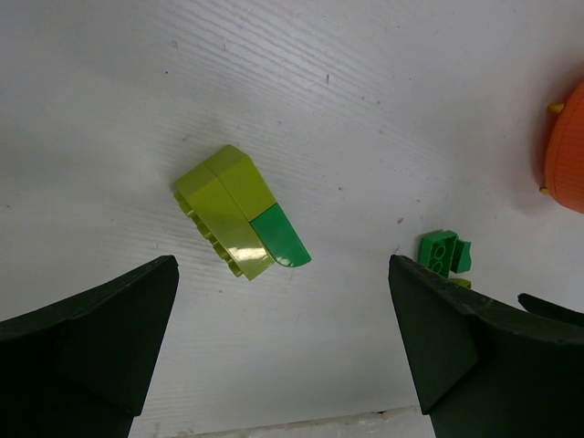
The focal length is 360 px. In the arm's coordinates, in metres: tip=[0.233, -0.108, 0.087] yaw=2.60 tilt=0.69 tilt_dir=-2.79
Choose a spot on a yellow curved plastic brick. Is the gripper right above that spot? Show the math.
Yellow curved plastic brick: at (202, 195)
Where the gripper would land: (241, 224)
Gap right in the picture ≈ -0.019 m
Gap up in the picture ≈ 0.019 m
Picture right, in the arm's axes = (cos(yaw), sin(yaw)) = (cos(2.60), sin(2.60)) = (-0.857, 0.516)
Picture up, in the arm's axes = (-sin(yaw), cos(yaw)) = (-0.516, -0.857)
Move = gap right · picture right + gap up · picture up = -0.019 · (-0.857, 0.516) + 0.019 · (-0.516, -0.857) = (0.006, -0.026) m
New position = tip + move = (0.233, -0.108) + (0.006, -0.026) = (0.239, -0.134) m
Length of the move = √(0.006² + (-0.026)²) = 0.027 m
Lined up (within 0.02 m)? 0.027 ≥ 0.02, so no
